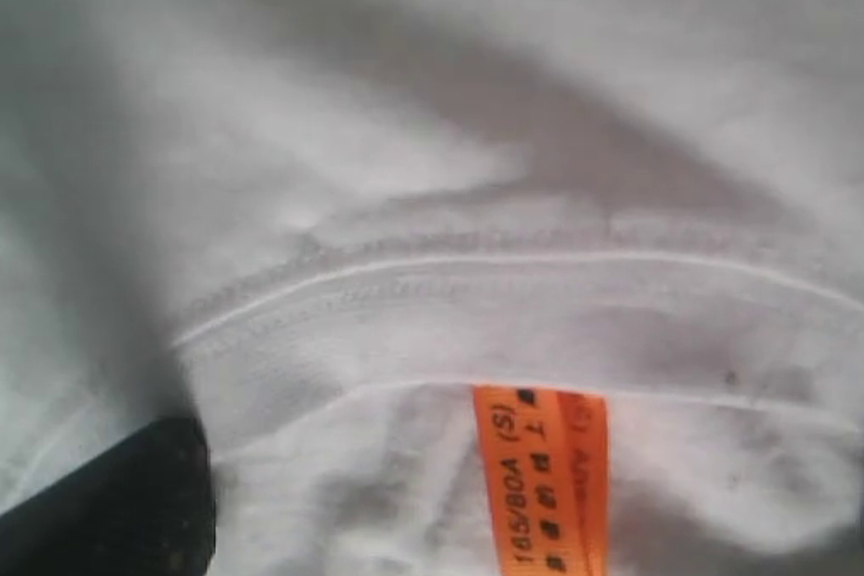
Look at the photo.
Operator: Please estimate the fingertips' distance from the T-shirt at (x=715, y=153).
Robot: Roughly 5.3cm.
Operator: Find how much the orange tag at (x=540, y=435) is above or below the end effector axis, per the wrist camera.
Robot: Up by 1.3cm.
